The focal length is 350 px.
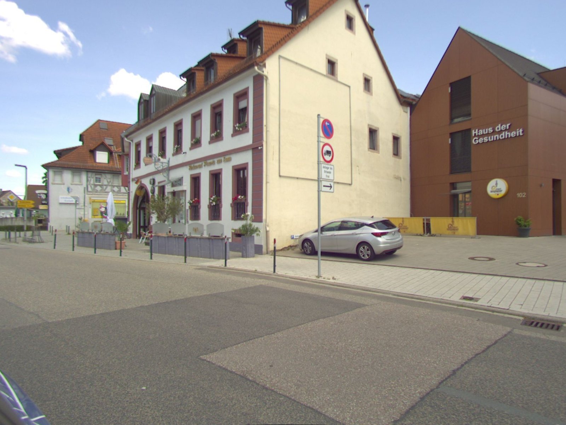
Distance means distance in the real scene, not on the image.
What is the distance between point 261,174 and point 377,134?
9.28 meters

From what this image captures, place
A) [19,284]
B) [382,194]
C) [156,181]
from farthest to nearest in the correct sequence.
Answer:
[156,181] > [382,194] > [19,284]

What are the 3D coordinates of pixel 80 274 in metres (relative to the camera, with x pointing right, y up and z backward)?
(-5.30, -1.58, -9.34)

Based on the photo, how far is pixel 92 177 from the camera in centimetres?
4413

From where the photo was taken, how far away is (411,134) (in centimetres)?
2313

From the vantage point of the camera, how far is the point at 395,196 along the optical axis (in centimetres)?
2167

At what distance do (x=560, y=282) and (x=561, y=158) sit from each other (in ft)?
48.1

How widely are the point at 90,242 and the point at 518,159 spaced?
22.6 m

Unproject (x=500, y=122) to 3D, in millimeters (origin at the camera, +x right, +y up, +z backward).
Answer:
(11304, 4565, -18145)

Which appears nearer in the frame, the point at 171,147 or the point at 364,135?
the point at 364,135

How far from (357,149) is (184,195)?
1009 centimetres

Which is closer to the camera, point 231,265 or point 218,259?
point 231,265

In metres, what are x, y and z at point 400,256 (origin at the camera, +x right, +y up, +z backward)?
(4.05, -1.46, -12.05)

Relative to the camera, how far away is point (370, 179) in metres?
20.0

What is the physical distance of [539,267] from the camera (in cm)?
924

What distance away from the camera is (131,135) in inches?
1065

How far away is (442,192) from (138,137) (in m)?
21.3

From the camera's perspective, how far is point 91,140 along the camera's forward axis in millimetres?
46833

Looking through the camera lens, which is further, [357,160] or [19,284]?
[357,160]

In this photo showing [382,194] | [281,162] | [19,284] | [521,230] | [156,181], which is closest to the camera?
[19,284]

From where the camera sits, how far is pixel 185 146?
20.1 metres

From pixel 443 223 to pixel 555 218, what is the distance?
6.90 m

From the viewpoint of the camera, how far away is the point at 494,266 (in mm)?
9709
